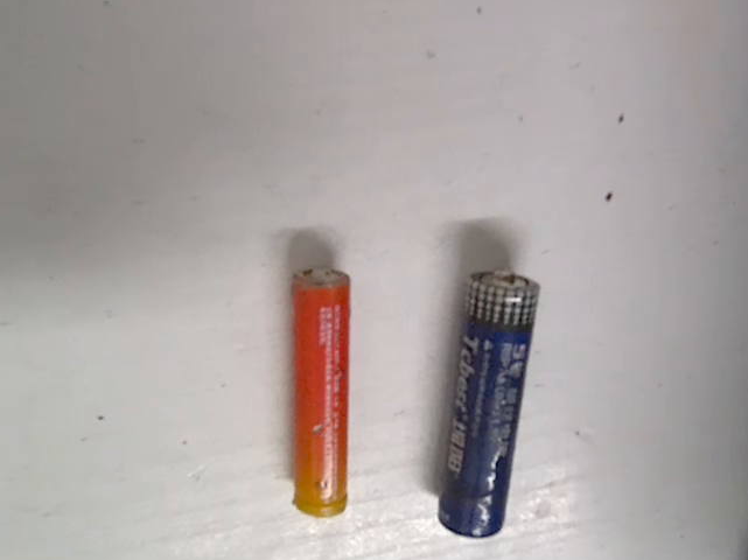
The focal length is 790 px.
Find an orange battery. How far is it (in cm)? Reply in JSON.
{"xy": [320, 393], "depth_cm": 13.9}
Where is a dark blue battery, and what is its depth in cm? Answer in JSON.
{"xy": [488, 405], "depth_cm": 14.4}
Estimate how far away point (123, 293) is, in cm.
13.3
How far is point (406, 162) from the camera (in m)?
0.14
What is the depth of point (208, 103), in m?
0.13
